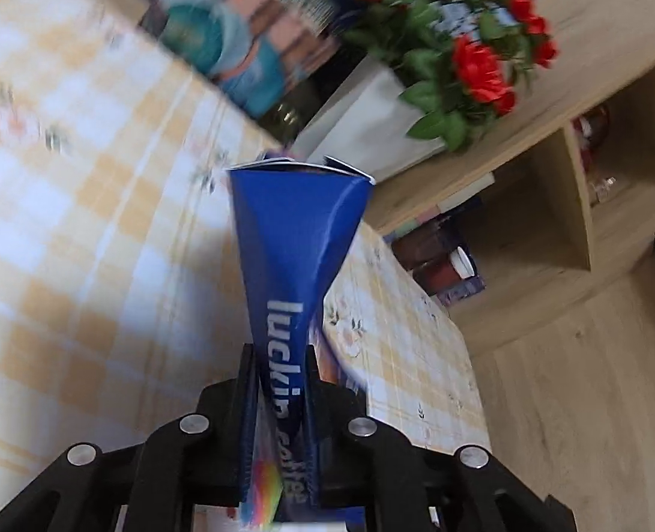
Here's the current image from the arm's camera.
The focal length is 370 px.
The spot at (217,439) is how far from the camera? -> 7.3 cm
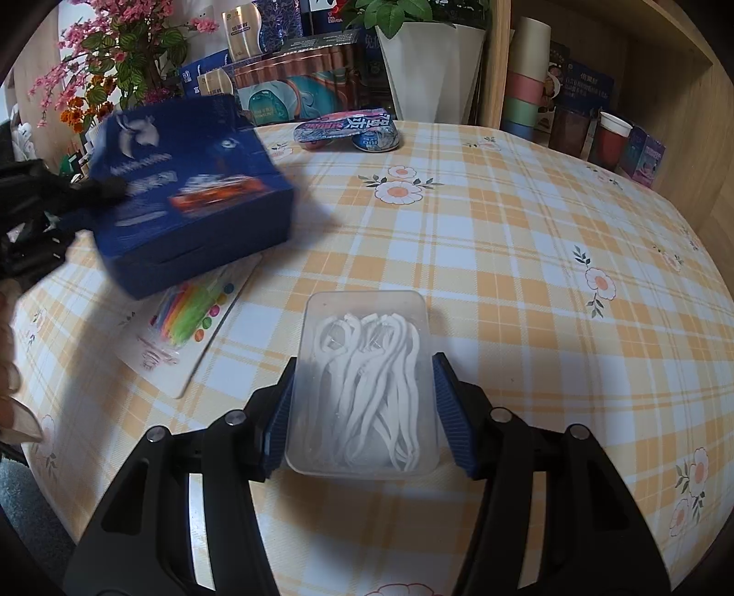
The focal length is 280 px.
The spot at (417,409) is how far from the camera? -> 10.6 cm
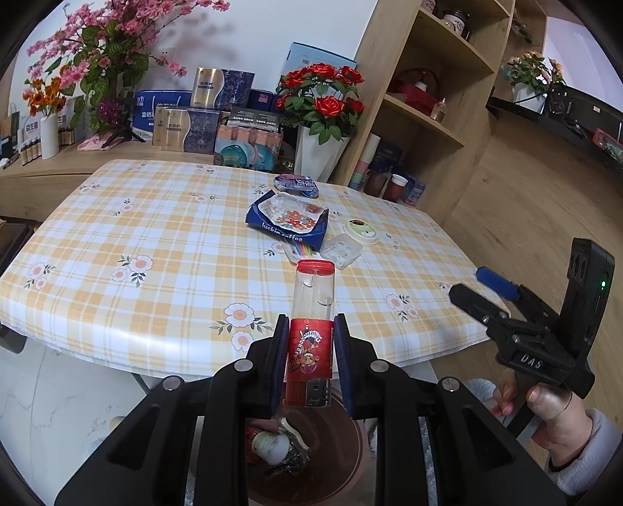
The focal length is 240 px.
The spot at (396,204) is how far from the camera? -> 85.1 cm
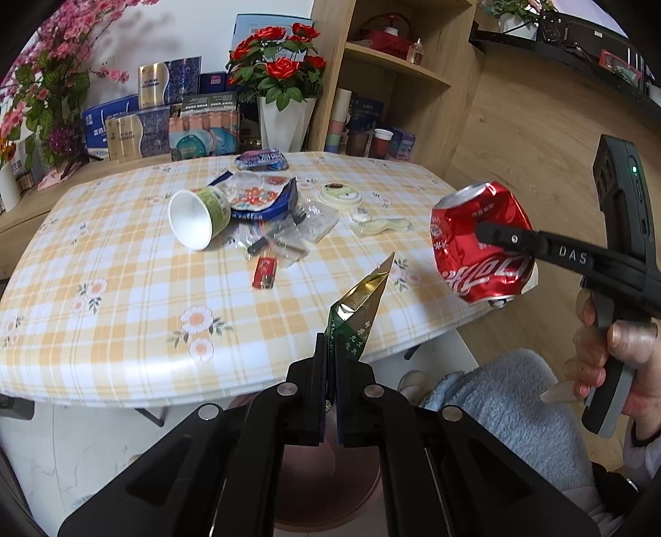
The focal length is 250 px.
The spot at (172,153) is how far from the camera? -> 54.6 cm
